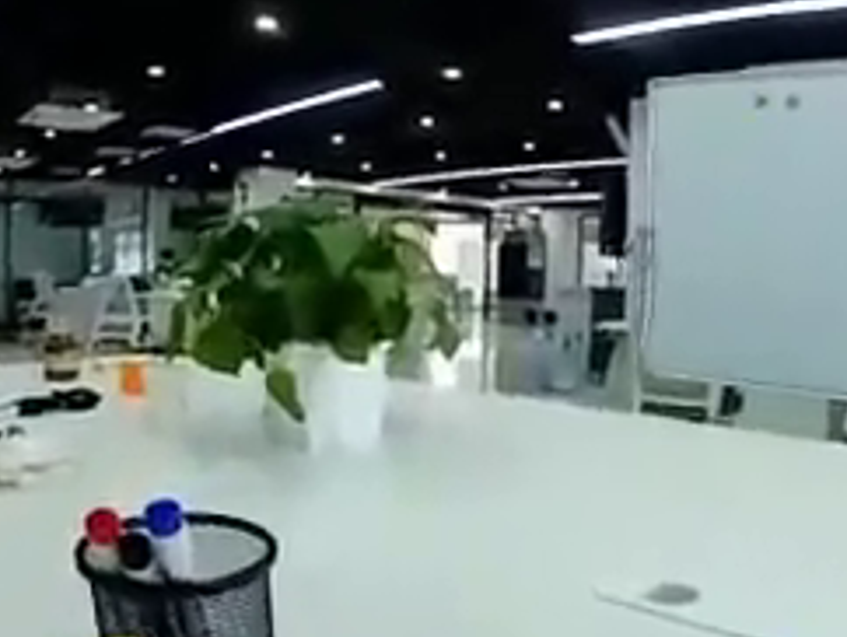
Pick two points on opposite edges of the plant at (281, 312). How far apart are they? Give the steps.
Actual size: about 31.2 cm
Endpoints: (188, 352), (430, 250)
Size in pixels = sqrt((430 - 188)^2 + (352 - 250)^2) = 263 px
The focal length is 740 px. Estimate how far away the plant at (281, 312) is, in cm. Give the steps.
Depth = focal length * actual size / size in pixels = 740 * 31.2 / 263 = 87.8 cm
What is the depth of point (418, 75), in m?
5.06
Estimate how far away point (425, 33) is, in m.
4.47
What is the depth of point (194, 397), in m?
1.23
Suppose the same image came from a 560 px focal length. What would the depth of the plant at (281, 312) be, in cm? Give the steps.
Depth = focal length * actual size / size in pixels = 560 * 31.2 / 263 = 66.4 cm
